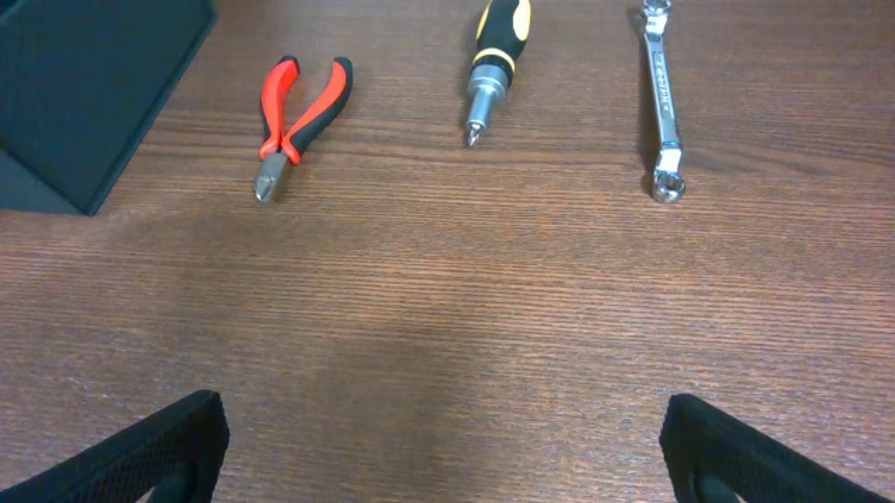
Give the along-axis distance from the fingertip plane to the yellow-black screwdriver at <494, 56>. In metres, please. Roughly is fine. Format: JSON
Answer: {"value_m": 0.21}
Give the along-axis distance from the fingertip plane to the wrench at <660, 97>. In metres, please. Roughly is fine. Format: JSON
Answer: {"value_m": 0.20}
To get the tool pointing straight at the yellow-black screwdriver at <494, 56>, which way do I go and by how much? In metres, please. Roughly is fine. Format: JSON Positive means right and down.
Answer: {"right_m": 0.03, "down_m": -0.06}
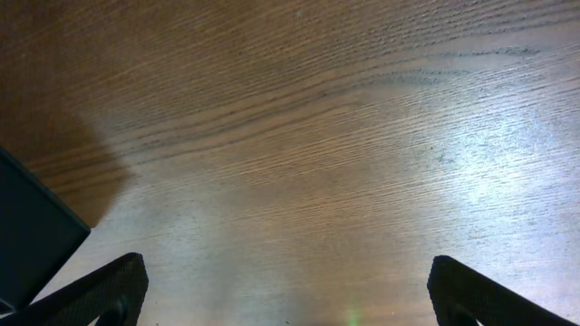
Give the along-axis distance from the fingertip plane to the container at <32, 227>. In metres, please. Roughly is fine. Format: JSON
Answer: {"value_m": 0.12}
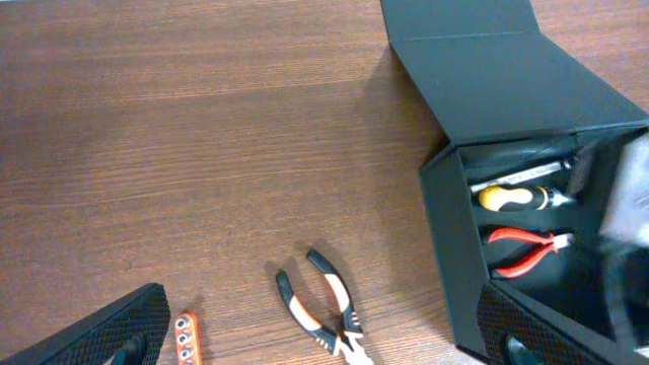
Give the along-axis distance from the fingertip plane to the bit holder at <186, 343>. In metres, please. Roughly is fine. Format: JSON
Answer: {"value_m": 0.13}
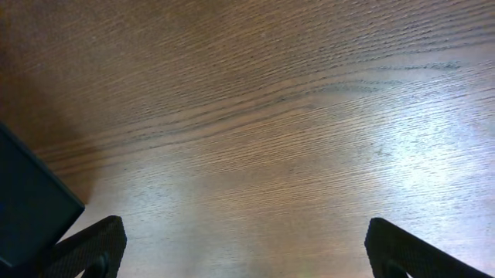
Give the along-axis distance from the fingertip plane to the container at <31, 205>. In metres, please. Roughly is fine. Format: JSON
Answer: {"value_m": 0.12}
